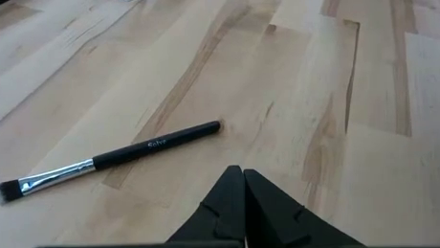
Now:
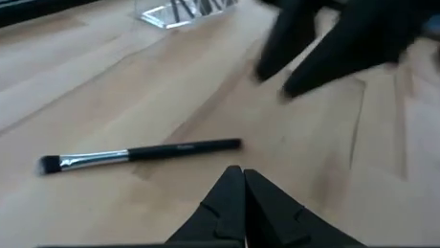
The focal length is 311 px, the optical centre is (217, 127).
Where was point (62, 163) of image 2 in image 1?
[23, 187]
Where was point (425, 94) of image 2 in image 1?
[428, 26]
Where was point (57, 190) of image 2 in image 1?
[22, 218]
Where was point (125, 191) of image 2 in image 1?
[96, 207]
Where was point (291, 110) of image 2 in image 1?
[276, 71]
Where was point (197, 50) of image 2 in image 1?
[166, 19]
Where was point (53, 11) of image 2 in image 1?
[0, 1]
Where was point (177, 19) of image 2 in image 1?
out of view
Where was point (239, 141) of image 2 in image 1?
[218, 123]
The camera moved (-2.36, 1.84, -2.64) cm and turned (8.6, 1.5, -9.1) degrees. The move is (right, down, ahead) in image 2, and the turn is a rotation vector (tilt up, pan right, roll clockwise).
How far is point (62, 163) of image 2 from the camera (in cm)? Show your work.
Match in image 1: (23, 187)
Lens distortion: small
With the camera's turn undone = (23, 187) rotated by (-8.6, -1.5, 9.1) degrees = (-7, 204)
Disparity in x = -7 - 62 = -69 px
Pixels from centre = -7 - 217 = -224 px
Depth = (focal length × move right - pixels from centre × move ahead) / disparity = (311 × (-2.36) - (-224) × (-2.64)) / (-69) = (-733.96 - 591.36) / (-69) = -1325.32 / (-69) = 19.2 cm
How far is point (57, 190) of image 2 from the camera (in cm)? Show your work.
Match in image 1: (22, 218)
Lens distortion: small
With the camera's turn undone = (22, 218) rotated by (-8.6, -1.5, 9.1) degrees = (-16, 238)
Disparity in x = -16 - 57 = -73 px
Pixels from centre = -16 - 217 = -233 px
Depth = (focal length × move right - pixels from centre × move ahead) / disparity = (311 × (-2.36) - (-233) × (-2.64)) / (-73) = (-733.96 - 615.12) / (-73) = -1349.08 / (-73) = 18.5 cm
